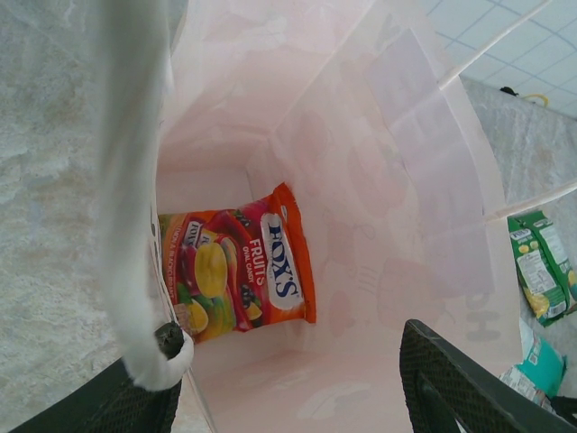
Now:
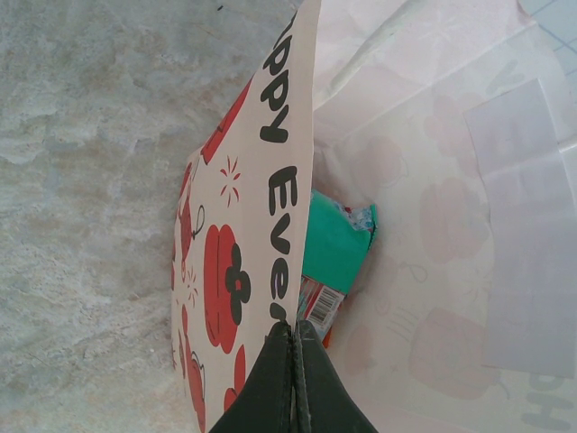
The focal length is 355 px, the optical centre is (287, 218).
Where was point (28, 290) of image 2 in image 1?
[30, 317]
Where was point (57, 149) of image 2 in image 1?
[34, 184]
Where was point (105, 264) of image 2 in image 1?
[98, 281]
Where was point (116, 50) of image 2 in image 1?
[74, 84]
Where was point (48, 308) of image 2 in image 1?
[51, 330]
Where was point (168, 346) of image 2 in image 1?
hidden
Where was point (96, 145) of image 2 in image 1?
[71, 174]
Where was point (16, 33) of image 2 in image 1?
out of view
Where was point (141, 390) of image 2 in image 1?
hidden
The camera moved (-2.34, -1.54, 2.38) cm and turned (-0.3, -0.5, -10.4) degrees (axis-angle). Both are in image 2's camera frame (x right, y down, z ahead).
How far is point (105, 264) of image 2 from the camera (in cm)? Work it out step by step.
Match in image 1: (98, 281)
Lens distortion: small
Corrected for the turn = (98, 281) rotated by (0.3, 0.5, 10.4) degrees = (94, 244)
Shift in y = 244 - 264 = -20 px
Pixels from centre = 244 - 218 = 26 px
Depth = (focal length * move down - pixels from centre * move ahead) / shift = (355 * (-1.54) - 26 * 2.38) / (-20) = (-546.7 - 61.88) / (-20) = -608.58 / (-20) = 30.4 cm
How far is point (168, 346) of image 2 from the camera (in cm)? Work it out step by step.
Match in image 1: hidden, so can't triangulate
Depth ~ 31.2 cm
